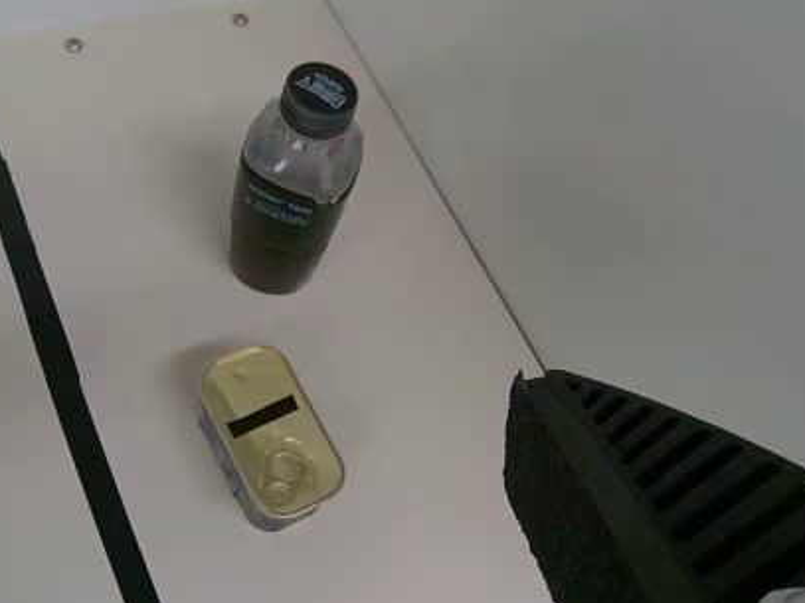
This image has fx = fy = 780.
### What does the tin measure across?
Roughly 6.0 cm

### Tell me how long the tin is, end to end.
Roughly 10.3 cm

### What's the camera's distance to the tin?
Roughly 44.2 cm

